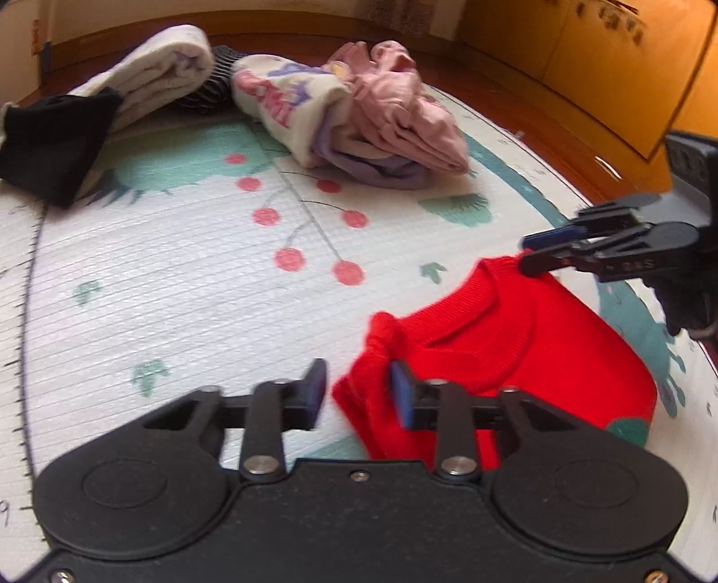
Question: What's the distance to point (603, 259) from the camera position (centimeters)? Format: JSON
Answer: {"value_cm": 17.4}

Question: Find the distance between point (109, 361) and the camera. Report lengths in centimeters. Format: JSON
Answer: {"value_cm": 16.1}

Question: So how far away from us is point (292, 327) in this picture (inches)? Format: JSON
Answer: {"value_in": 8.3}

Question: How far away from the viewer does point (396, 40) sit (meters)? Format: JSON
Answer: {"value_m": 1.147}

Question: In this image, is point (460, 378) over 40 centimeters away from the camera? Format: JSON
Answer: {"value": false}

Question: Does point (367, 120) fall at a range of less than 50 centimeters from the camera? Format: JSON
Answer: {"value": true}

